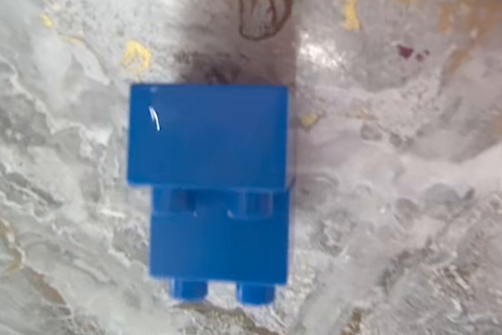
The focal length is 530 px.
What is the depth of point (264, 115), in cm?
10.4
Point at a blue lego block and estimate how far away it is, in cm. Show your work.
Pixel: (209, 137)
Opposite edges: (207, 286), (211, 85)
Span in the image = √((211 − 207)² + (286 − 85)²) = 201 px
Physical span ≈ 4.2 cm
Distance = focal length × physical span / span in the image = 530 × 4.2 / 201 = 11.1 cm
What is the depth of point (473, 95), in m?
0.128
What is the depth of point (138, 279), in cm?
18.0
